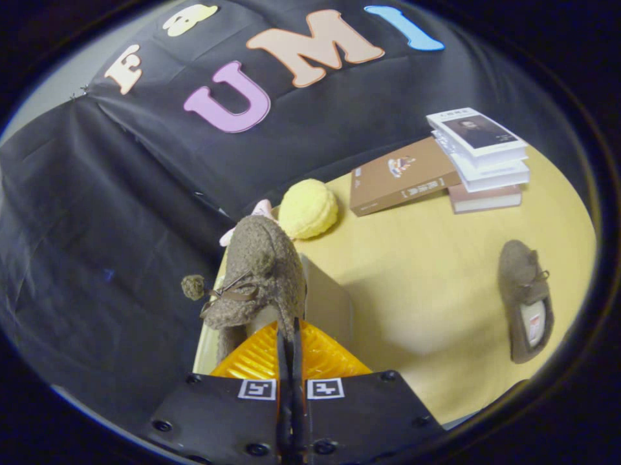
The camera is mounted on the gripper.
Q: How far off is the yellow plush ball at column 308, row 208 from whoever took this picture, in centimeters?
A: About 48.5 centimeters
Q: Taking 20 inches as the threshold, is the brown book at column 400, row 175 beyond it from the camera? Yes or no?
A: No
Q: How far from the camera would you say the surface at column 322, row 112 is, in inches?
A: About 24.7 inches
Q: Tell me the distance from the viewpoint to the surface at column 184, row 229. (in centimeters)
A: About 75.5 centimeters
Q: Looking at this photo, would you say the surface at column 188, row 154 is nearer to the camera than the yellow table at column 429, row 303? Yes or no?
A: No
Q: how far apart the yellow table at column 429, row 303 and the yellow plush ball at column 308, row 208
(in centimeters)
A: About 34.2 centimeters
